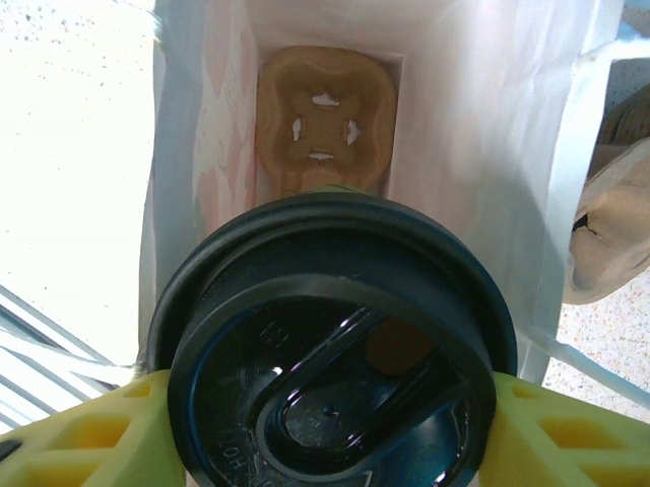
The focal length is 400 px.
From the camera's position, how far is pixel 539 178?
0.390 ft

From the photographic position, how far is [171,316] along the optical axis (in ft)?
0.288

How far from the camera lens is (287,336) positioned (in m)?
0.078

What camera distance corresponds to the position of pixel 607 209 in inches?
11.38

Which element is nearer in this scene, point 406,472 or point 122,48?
point 406,472

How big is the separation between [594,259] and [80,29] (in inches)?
17.28

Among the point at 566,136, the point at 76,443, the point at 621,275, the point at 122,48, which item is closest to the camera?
the point at 76,443

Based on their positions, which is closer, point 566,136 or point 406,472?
point 406,472

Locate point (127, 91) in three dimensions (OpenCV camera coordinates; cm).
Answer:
(-16.8, -13.2, 33.3)

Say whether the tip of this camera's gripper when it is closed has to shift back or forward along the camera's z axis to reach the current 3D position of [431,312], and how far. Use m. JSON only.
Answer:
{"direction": "back", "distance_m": 0.023}

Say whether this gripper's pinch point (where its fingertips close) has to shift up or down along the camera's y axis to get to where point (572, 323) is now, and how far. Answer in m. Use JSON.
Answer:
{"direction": "down", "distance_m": 0.041}

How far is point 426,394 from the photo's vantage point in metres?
0.079

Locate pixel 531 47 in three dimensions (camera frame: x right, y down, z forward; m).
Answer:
(0.067, -0.065, 0.128)

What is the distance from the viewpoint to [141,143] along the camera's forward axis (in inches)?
13.40

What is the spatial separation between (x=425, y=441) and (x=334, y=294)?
1.58 inches

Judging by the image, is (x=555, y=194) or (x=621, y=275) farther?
(x=621, y=275)

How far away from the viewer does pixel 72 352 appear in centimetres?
37.0

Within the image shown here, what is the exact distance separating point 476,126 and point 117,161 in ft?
0.987

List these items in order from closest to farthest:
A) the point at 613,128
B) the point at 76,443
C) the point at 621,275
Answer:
the point at 76,443
the point at 621,275
the point at 613,128

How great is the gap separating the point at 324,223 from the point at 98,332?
363mm

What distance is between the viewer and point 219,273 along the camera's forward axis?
8.4cm

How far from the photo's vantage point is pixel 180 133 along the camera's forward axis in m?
0.118

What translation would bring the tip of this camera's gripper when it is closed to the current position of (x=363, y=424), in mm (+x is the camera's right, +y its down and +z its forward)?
(6, 3, -9)

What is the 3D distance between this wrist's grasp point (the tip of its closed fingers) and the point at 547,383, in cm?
39.4

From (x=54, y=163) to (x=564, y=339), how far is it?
1.648 ft

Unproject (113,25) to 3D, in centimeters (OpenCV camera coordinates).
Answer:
(-17.6, -18.3, 32.4)

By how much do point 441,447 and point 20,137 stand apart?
1.318ft
